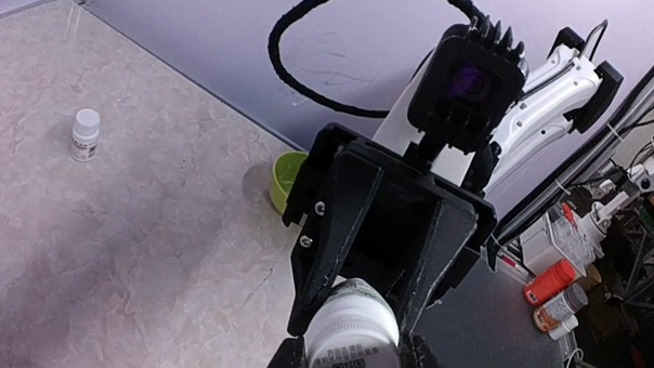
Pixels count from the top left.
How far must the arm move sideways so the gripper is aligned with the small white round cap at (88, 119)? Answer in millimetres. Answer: left 287
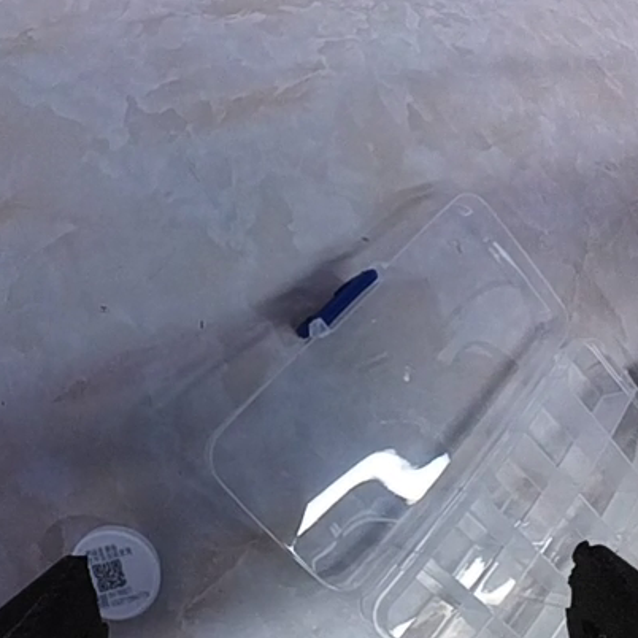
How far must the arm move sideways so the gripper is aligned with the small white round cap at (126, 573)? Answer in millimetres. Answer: left 55
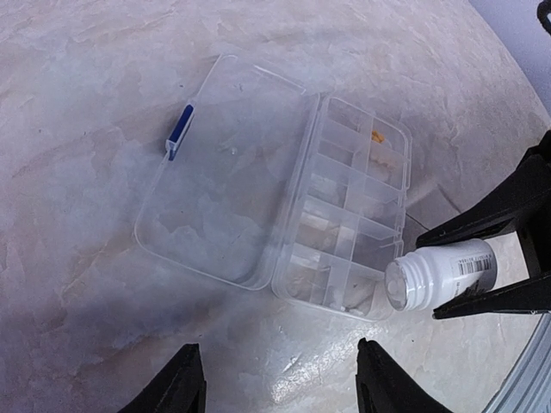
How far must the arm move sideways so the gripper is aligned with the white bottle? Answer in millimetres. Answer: right 66
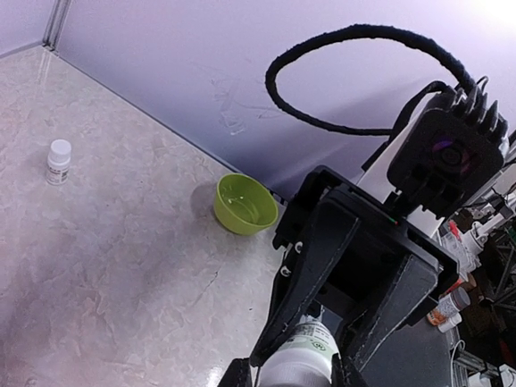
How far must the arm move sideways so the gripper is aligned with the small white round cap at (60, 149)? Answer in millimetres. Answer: left 288
